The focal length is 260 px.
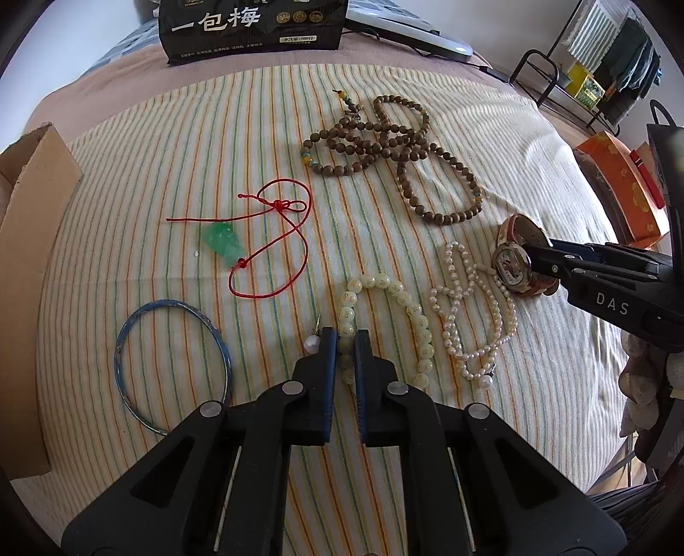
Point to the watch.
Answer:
(513, 261)

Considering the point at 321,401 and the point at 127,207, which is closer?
the point at 321,401

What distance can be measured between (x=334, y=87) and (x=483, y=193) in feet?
0.53

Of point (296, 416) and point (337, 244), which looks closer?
point (296, 416)

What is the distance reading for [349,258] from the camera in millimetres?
139

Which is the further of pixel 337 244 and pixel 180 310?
pixel 337 244

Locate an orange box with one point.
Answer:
[620, 188]

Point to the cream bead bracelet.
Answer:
(402, 300)

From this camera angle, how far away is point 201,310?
11.5 centimetres

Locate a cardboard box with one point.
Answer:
[30, 265]

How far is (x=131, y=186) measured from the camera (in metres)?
0.13

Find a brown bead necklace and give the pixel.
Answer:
(398, 154)

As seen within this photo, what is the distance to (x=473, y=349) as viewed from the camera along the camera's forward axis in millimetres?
130

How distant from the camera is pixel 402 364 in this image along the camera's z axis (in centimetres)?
12.3

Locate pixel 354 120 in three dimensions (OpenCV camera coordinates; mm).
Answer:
(8, -115, 179)

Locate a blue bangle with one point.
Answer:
[171,364]

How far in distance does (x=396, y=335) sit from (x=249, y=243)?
89 mm

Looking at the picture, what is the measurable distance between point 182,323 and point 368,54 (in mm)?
364

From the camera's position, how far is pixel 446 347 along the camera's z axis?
5.11 inches

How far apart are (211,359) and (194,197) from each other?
0.10 m

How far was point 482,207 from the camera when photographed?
16.3 centimetres

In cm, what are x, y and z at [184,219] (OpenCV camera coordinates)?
(-9.2, -2.9, 13.1)

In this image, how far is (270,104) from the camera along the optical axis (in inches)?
7.12
